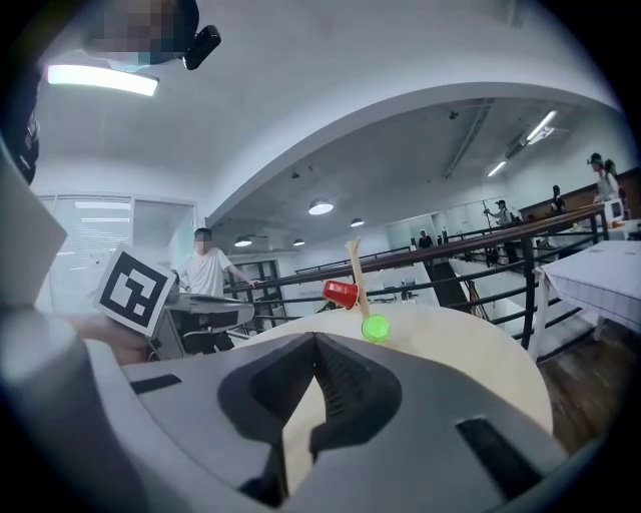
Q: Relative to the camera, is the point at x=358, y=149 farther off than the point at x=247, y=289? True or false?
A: true
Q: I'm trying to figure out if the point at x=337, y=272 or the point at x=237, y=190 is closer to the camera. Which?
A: point at x=337, y=272
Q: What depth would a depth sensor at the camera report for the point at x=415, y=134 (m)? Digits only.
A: 2.54
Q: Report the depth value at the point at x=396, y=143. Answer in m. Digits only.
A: 2.85
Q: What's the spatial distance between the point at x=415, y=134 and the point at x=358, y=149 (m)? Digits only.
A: 1.43
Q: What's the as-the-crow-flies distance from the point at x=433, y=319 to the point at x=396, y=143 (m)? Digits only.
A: 4.07
